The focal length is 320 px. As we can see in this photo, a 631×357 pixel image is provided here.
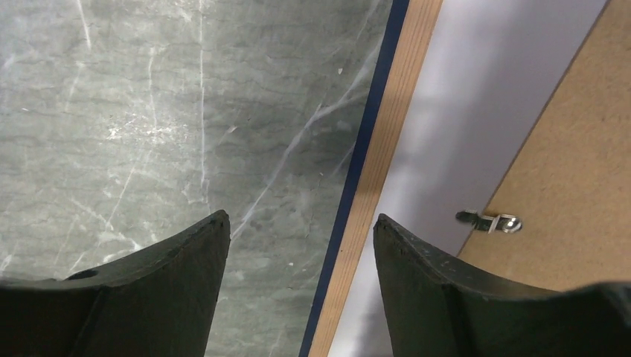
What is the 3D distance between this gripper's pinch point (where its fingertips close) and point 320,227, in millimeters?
58

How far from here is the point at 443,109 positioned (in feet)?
0.589

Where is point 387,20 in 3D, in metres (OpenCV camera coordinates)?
(0.035, -0.077, 0.154)

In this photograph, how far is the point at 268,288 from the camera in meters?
0.221

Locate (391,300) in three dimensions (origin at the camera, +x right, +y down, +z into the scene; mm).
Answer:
(27, 43, 114)

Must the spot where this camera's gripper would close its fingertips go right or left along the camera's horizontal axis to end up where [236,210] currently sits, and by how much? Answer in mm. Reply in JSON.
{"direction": "left", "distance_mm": 40}

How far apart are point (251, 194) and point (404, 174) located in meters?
0.092

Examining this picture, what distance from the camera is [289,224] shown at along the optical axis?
0.199 meters

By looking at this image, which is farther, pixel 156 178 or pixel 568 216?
pixel 568 216

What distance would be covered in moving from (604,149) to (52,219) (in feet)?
1.079

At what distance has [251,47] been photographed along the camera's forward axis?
149mm

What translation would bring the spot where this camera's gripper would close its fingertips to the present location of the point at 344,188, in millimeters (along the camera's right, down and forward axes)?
(24, -13, 44)

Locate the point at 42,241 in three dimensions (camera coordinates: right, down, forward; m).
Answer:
(-0.151, 0.034, 0.176)

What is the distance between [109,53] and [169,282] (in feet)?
0.368

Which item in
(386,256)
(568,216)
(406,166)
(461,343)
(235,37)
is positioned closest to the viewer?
(461,343)

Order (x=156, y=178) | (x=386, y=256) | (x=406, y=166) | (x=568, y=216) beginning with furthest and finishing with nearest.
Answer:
(x=568, y=216)
(x=406, y=166)
(x=156, y=178)
(x=386, y=256)

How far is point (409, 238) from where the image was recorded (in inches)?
4.32

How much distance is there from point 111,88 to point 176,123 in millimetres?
31

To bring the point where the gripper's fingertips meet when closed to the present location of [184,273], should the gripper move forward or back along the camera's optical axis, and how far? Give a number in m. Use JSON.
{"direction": "back", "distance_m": 0.053}

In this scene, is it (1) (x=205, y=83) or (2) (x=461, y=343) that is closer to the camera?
(2) (x=461, y=343)

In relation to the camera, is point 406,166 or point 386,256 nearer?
point 386,256

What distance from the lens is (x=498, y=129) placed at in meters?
0.187

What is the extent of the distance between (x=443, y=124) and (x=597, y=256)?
185mm

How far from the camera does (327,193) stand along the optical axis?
0.193 meters

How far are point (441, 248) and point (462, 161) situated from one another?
0.220 feet

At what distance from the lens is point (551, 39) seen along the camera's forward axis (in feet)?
0.542

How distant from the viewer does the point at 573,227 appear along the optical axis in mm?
231
